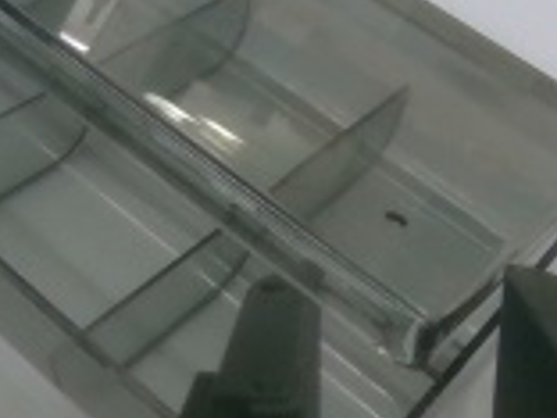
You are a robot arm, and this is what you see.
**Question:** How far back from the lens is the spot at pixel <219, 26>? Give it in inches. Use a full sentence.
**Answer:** By my estimate, the spot at pixel <219, 26> is 9.3 inches from the camera.

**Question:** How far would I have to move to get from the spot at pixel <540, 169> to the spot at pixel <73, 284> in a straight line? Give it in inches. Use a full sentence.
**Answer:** Measured in 3D, the distance from the spot at pixel <540, 169> to the spot at pixel <73, 284> is 4.8 inches.

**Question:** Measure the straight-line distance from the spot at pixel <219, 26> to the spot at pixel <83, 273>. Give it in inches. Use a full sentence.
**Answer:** A straight line from the spot at pixel <219, 26> to the spot at pixel <83, 273> would be 3.4 inches long.

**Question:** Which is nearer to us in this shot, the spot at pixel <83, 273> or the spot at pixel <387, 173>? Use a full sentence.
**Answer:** The nearer to the camera, of the spot at pixel <83, 273> and the spot at pixel <387, 173>, is the spot at pixel <83, 273>.

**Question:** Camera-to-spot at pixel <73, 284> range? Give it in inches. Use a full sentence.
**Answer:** The spot at pixel <73, 284> lies at roughly 7.5 inches from the camera.

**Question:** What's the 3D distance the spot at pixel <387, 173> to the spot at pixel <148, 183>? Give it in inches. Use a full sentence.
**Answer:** The actual distance between the spot at pixel <387, 173> and the spot at pixel <148, 183> is close to 2.7 inches.

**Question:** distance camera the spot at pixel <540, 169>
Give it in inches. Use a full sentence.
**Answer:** Measured from the camera, the spot at pixel <540, 169> is 7.9 inches away.

